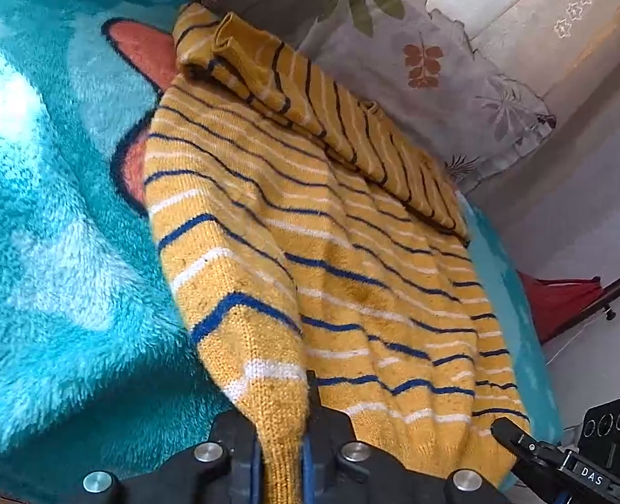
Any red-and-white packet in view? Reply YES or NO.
NO
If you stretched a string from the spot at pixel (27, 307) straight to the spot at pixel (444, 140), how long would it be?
63.8 cm
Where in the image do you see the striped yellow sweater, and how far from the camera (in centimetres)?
(313, 256), 21.7 cm
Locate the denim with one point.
I can't spot any denim.
